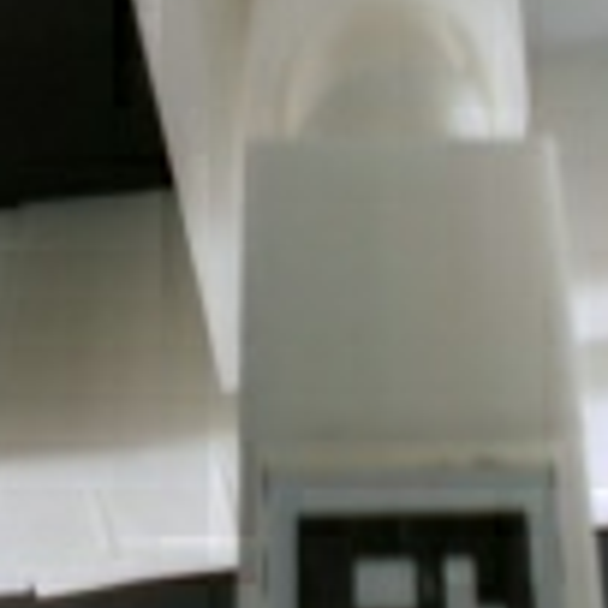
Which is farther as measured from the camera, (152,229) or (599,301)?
(152,229)

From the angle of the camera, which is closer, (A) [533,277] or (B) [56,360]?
(A) [533,277]

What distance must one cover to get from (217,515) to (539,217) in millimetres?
65

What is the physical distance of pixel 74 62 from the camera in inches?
5.65

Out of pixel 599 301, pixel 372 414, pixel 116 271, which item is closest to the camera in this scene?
pixel 372 414

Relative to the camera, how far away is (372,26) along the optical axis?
101 millimetres

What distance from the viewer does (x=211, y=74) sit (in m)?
0.112

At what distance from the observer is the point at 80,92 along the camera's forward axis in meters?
0.146

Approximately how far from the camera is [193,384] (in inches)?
5.42

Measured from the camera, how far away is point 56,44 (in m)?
0.142

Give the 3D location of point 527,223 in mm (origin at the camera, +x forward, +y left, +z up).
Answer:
(91, -22, 4)

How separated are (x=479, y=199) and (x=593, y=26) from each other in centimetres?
5.5

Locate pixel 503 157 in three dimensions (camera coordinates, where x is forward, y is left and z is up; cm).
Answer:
(9.3, -2.0, 0.8)

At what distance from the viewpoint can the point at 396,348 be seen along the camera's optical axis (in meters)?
0.086

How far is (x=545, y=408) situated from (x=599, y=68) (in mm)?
62

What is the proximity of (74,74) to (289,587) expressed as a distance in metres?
0.080

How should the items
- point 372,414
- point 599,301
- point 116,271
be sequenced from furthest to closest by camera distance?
point 116,271
point 599,301
point 372,414

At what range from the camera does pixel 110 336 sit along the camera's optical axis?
0.464ft

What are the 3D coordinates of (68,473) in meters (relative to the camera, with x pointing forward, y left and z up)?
(0.137, 0.034, -0.014)

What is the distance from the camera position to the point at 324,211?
0.091 metres

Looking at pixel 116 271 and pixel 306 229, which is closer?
pixel 306 229

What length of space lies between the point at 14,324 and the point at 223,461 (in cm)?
3.4
